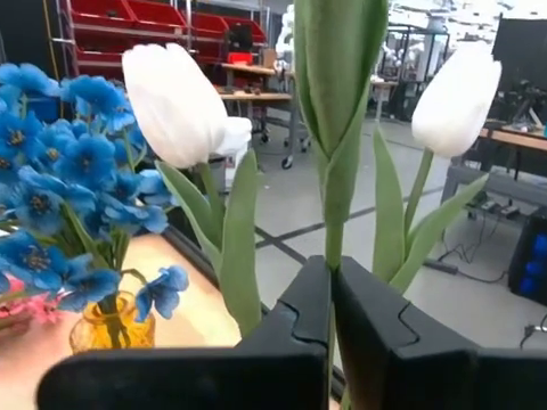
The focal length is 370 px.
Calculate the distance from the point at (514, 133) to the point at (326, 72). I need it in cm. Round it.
245 cm
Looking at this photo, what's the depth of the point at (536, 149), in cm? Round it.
203 cm
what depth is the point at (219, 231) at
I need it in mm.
159 mm
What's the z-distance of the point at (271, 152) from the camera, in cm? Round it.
439 cm
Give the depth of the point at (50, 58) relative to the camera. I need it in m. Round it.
3.52 m
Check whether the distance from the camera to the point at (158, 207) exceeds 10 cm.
Yes
